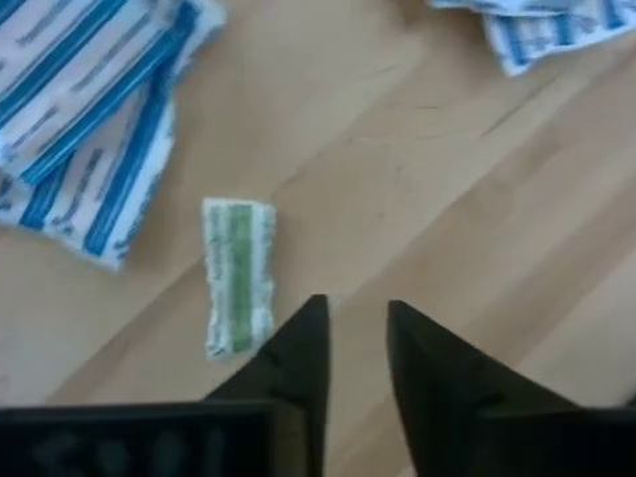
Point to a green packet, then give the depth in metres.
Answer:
(236, 273), 0.141 metres

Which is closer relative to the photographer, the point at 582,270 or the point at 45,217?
the point at 45,217

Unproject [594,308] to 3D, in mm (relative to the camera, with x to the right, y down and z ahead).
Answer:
(119, 30, 181)

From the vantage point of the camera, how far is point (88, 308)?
13.4 cm

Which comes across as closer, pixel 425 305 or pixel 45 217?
pixel 45 217

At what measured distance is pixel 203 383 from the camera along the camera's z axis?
149mm

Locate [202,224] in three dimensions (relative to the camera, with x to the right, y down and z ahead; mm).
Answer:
(-36, -4, 136)

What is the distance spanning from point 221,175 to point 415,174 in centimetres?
6.5

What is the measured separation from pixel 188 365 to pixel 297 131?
86 millimetres

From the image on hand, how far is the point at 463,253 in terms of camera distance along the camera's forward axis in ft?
0.52

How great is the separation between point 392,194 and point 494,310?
2.63 inches

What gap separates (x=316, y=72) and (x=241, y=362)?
10.0 centimetres

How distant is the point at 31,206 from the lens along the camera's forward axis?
0.12m

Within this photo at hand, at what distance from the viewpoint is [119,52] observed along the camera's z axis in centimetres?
11.6

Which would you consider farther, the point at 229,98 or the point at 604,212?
the point at 604,212

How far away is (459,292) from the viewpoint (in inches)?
6.44

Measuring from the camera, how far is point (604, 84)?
155 millimetres

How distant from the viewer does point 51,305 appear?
132 millimetres
